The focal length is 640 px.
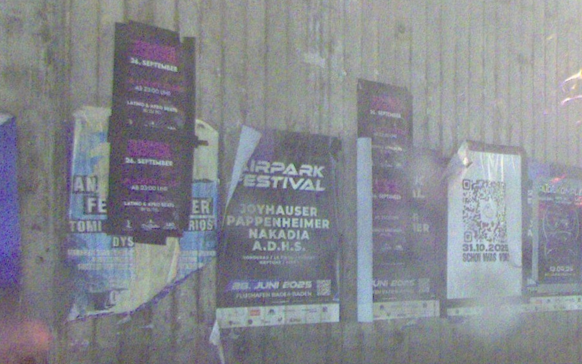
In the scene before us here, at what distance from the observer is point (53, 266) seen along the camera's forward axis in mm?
2445

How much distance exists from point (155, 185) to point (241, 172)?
39 centimetres

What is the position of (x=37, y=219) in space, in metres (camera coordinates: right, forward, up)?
(-0.93, 2.47, -0.14)

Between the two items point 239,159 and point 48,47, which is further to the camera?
point 239,159

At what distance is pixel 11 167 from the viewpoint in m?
2.48

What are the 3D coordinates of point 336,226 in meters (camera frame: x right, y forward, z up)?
(0.22, 3.03, -0.20)

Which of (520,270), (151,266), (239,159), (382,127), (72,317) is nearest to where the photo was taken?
(72,317)

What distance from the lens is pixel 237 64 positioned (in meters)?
2.87

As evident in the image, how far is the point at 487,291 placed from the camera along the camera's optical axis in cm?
337

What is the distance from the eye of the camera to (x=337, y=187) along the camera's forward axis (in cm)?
303

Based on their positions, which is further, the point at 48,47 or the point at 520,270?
the point at 520,270

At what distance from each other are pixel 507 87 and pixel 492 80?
0.36ft

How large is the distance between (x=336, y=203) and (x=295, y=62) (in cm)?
64

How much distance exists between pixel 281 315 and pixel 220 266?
0.35m

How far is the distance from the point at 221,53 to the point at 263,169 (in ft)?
1.64

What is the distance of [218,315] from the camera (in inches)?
106

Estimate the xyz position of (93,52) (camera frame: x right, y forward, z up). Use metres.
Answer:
(-0.74, 2.58, 0.46)

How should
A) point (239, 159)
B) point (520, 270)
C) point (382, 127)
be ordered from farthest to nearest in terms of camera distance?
point (520, 270) > point (382, 127) > point (239, 159)

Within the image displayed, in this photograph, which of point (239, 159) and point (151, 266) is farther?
point (239, 159)

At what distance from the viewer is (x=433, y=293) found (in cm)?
320

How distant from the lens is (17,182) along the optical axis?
2459 millimetres

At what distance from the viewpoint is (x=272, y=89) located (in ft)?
9.49

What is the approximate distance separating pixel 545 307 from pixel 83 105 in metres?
2.69
